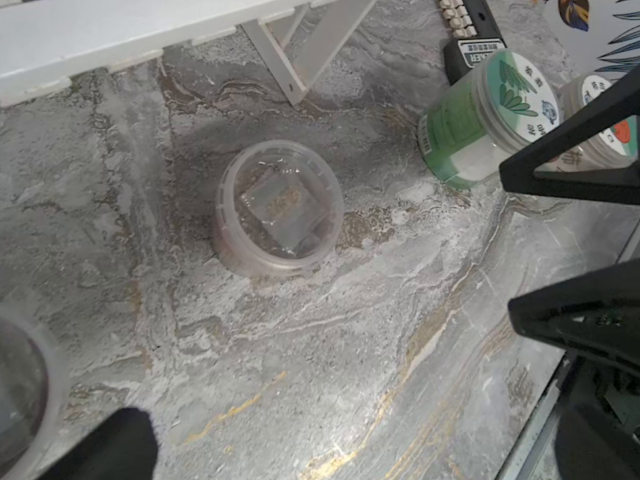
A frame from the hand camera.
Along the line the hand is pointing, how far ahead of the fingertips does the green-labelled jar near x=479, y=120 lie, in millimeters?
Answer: Around 254 millimeters to go.
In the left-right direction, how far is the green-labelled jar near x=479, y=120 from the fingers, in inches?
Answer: Probably 3.6 inches to the right.
